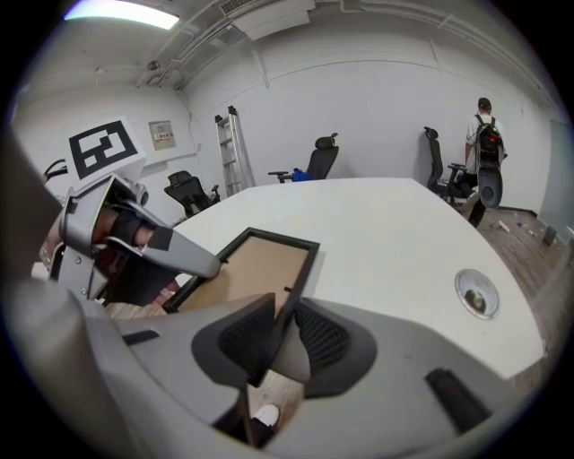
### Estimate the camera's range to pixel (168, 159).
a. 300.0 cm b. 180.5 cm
b. 180.5 cm

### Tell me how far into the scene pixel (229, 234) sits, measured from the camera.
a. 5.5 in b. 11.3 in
b. 11.3 in

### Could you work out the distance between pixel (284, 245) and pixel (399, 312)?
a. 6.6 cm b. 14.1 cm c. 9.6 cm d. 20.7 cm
b. 14.1 cm

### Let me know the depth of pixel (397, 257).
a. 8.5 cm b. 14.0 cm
b. 14.0 cm

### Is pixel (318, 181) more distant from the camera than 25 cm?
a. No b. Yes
b. Yes

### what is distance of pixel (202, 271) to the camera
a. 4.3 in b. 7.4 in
a. 4.3 in

